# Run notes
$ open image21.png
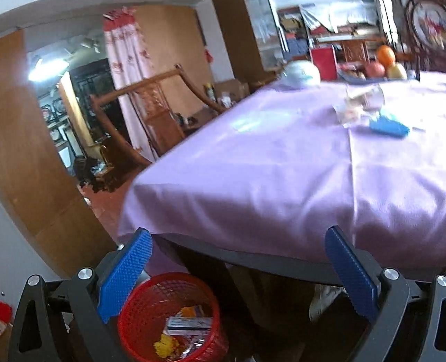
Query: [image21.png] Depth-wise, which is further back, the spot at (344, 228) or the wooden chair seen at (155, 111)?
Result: the wooden chair seen at (155, 111)
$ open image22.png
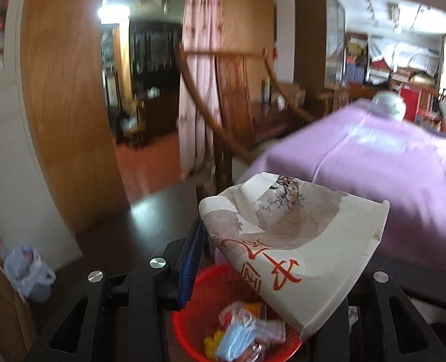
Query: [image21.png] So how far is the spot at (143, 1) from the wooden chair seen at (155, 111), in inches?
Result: about 62.9 inches
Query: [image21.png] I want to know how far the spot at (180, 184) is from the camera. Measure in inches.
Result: about 11.2 inches
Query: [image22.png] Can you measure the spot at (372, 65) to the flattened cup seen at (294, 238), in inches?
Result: about 223.9 inches
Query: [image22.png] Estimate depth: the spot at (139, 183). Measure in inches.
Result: about 79.7 inches
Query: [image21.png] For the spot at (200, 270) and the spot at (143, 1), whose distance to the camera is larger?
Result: the spot at (143, 1)
